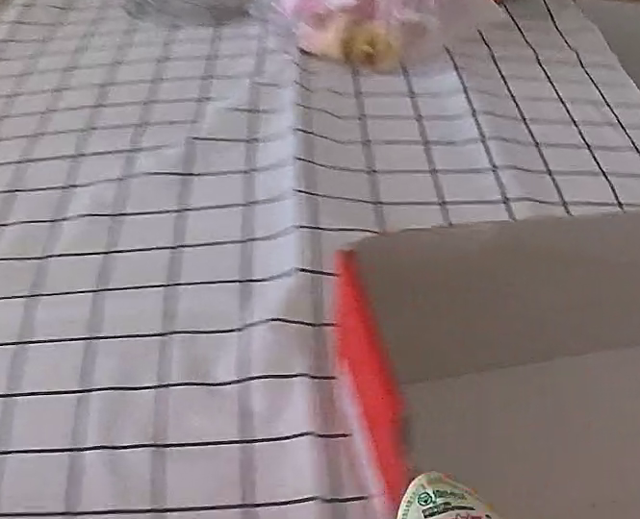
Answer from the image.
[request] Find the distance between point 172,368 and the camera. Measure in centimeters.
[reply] 40.1 centimeters
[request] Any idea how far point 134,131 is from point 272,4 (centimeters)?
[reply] 20.0 centimeters
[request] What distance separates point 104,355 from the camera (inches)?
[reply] 16.1 inches
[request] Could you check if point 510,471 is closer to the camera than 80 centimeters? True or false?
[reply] true
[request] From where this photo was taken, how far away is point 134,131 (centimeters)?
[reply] 57.4 centimeters
